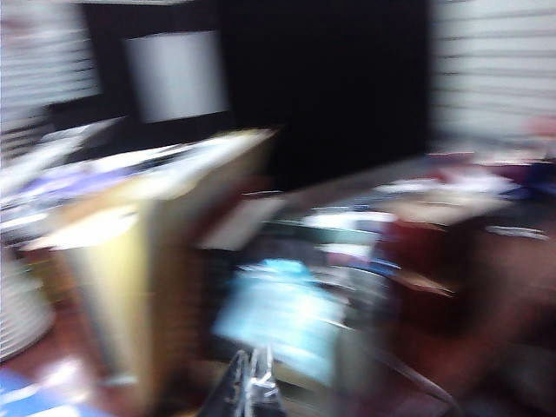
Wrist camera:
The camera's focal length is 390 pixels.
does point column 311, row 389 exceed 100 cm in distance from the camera no
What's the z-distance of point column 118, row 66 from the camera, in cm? around 106.4 cm
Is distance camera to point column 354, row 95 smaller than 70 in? yes
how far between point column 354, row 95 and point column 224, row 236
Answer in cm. around 52.1 cm
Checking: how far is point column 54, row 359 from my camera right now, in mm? around 600 mm
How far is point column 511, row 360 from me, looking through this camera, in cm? around 54.8 cm
